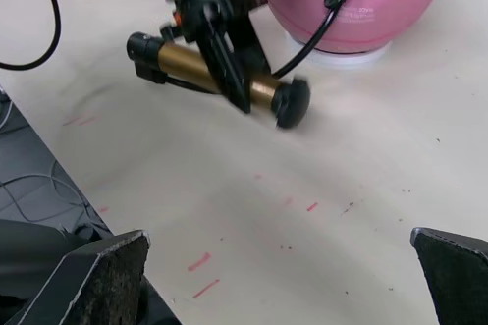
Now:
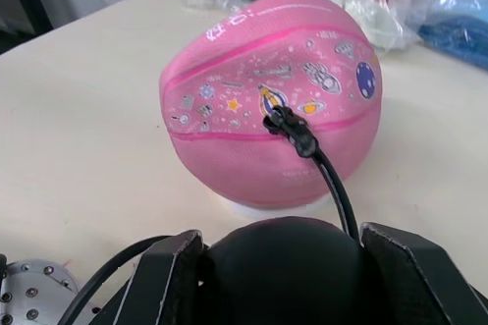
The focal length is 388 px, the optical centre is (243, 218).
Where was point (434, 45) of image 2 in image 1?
out of view
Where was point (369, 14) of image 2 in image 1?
out of view
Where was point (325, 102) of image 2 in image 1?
out of view
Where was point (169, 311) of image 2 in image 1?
on the gripper
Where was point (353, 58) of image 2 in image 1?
out of view
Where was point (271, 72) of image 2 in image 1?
out of view
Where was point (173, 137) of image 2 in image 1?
out of view
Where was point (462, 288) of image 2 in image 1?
on the gripper
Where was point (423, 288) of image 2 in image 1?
on the gripper
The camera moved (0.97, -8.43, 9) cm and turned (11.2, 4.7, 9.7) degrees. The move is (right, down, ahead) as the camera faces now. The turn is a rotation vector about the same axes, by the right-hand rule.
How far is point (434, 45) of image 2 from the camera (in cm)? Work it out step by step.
In image 1: out of view, so can't triangulate
Depth by eye ≈ 48.9 cm
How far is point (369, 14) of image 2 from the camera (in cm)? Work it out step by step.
In image 1: out of view, so can't triangulate
Depth by eye ≈ 47.1 cm
